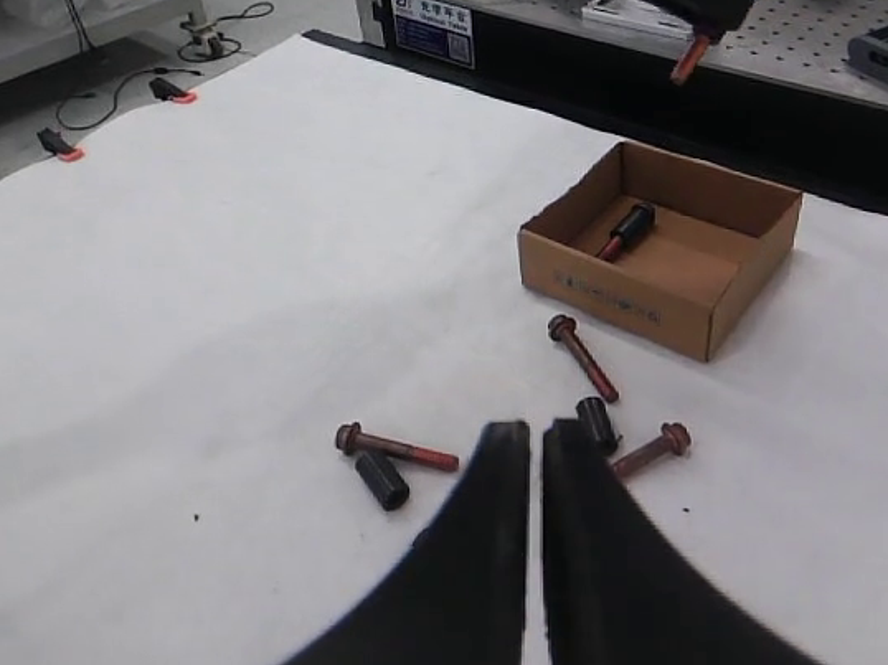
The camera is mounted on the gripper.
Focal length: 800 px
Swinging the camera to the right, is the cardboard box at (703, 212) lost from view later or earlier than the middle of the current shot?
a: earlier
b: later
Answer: b
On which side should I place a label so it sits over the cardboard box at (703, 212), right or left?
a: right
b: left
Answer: a
